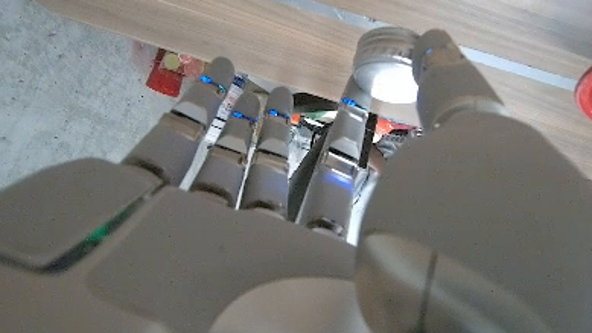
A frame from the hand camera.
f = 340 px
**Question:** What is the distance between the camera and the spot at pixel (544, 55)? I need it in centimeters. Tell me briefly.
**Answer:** Somewhere near 24.1 centimeters.

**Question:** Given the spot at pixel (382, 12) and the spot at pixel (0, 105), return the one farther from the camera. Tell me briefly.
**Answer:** The spot at pixel (0, 105) is further.

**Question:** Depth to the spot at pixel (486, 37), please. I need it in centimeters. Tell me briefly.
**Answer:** Approximately 24.2 centimeters.

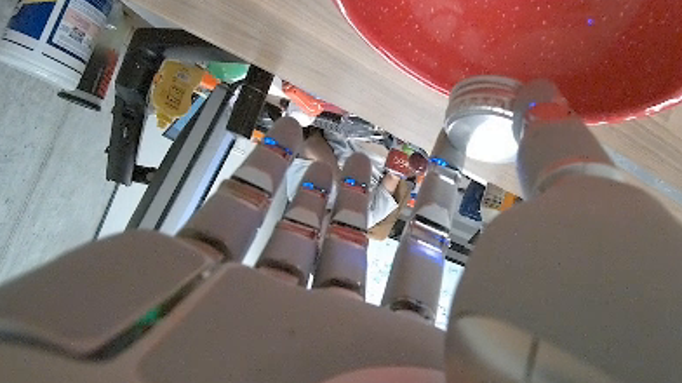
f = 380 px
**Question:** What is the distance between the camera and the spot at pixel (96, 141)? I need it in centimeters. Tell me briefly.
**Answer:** Somewhere near 174.7 centimeters.

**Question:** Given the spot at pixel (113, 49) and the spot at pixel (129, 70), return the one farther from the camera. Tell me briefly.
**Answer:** The spot at pixel (113, 49) is further.

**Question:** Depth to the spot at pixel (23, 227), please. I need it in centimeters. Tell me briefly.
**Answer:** Approximately 144.0 centimeters.

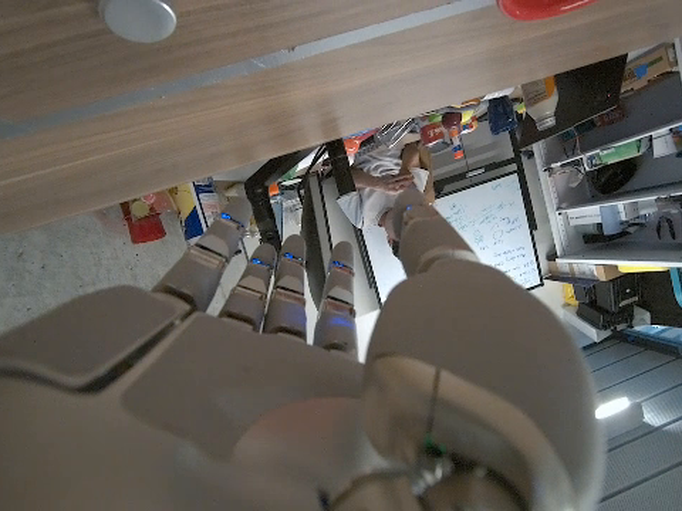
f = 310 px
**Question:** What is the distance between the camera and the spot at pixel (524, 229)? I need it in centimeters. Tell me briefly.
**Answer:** Somewhere near 213.7 centimeters.

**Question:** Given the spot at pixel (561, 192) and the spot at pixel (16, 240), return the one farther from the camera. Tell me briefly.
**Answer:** The spot at pixel (561, 192) is further.

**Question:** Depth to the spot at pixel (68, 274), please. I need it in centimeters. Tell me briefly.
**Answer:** Approximately 58.5 centimeters.

